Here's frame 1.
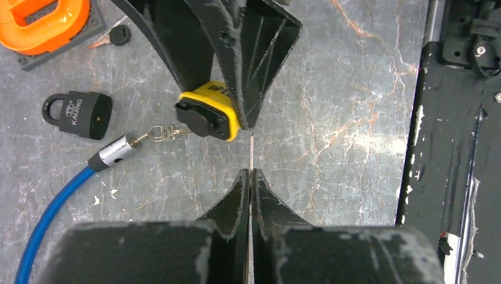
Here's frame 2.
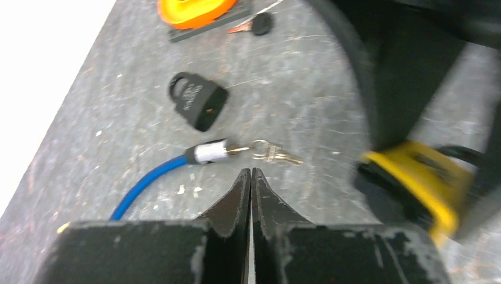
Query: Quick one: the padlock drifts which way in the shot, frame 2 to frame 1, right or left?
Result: Left.
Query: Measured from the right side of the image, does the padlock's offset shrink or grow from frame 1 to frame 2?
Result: Shrink.
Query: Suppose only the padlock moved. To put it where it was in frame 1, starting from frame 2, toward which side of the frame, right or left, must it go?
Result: Left.
